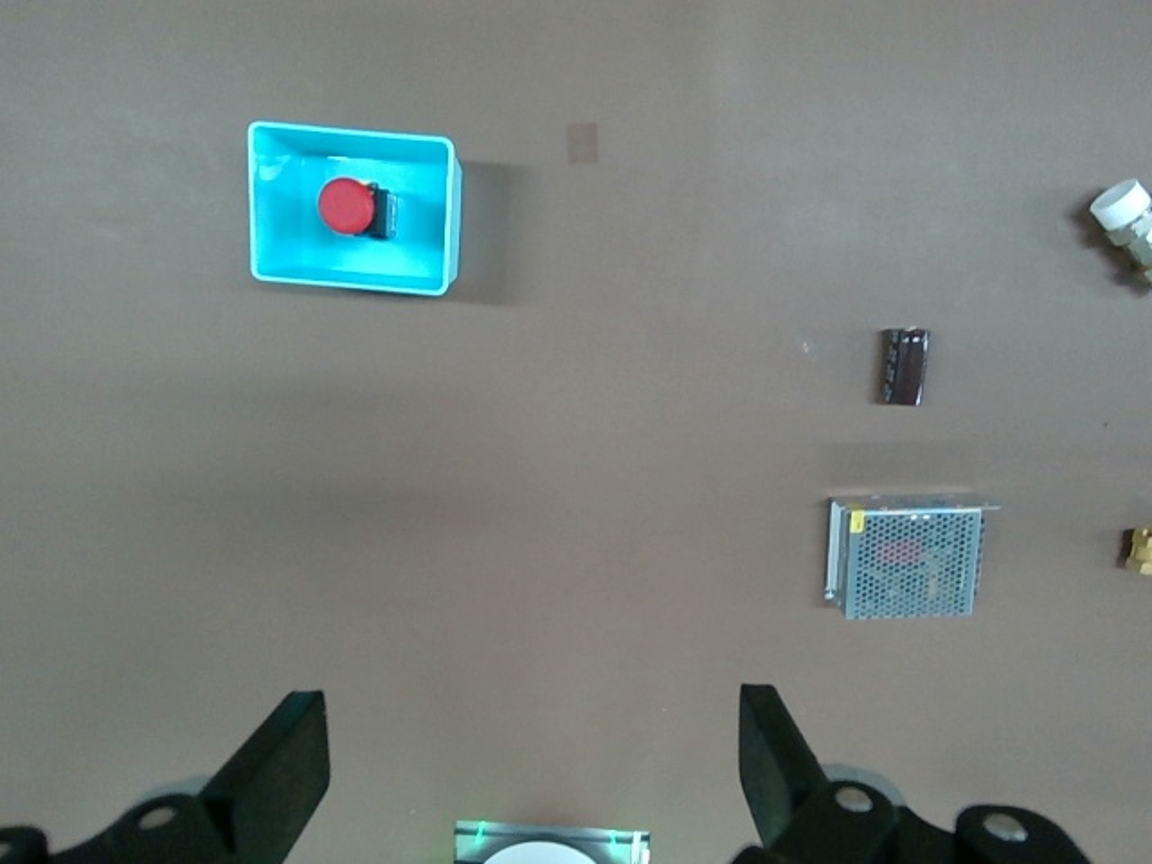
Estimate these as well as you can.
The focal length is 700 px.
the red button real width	1.5 inches
